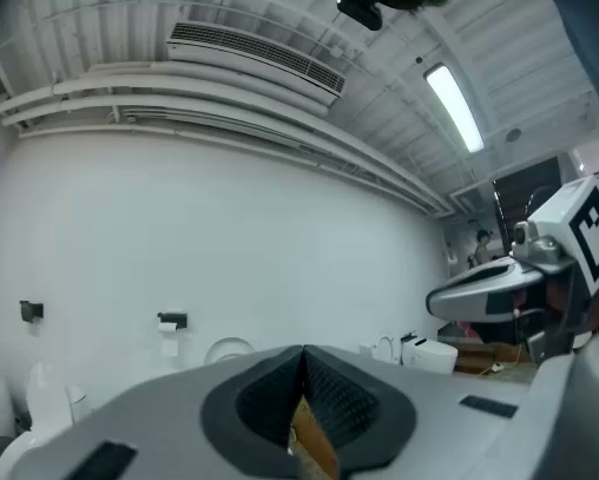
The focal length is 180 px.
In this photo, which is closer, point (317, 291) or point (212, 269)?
point (212, 269)

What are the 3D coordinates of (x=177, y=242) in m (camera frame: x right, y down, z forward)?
(-0.817, 0.000, 1.062)

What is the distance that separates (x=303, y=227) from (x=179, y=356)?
1.360 m

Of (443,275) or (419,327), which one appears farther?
(443,275)

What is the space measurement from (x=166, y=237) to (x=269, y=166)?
1.036 m

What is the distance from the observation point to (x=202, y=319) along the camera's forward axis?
1001mm

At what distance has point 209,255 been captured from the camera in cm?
114.0

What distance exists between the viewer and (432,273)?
257.6 cm

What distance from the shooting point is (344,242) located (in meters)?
1.744

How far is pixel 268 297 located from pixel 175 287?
0.644 metres

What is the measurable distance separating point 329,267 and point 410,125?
70.43 inches

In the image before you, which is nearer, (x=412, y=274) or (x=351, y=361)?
(x=351, y=361)

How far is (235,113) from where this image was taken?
117.5cm

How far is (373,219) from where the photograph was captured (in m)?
2.076

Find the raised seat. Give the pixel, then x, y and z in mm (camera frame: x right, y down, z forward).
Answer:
(230,349), at (-407, 634, 883)

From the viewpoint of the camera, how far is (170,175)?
3.768 feet

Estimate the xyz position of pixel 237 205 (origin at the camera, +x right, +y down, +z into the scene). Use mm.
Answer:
(-475, -270, 1336)

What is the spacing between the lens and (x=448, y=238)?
3349 millimetres
